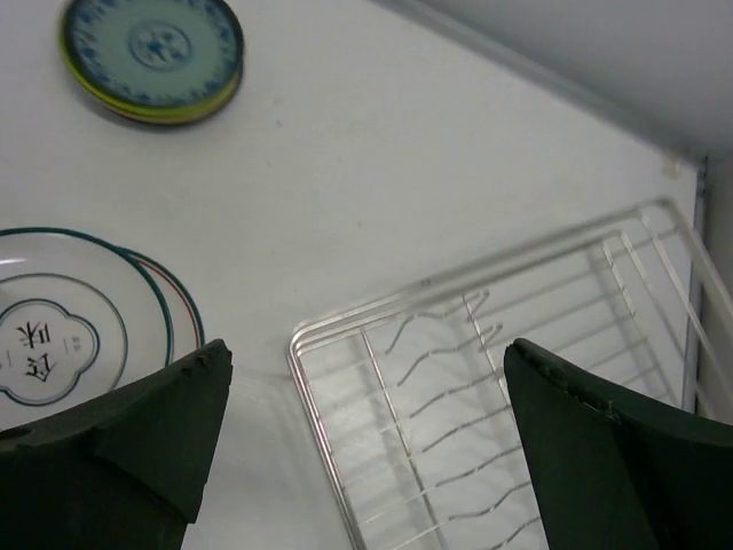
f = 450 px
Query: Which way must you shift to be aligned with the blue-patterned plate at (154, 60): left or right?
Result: Left
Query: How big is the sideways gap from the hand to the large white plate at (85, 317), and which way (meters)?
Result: Left 0.227 m
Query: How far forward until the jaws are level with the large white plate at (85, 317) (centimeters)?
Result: 13.5 cm
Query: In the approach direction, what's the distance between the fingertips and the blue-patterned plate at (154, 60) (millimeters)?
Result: 335 mm
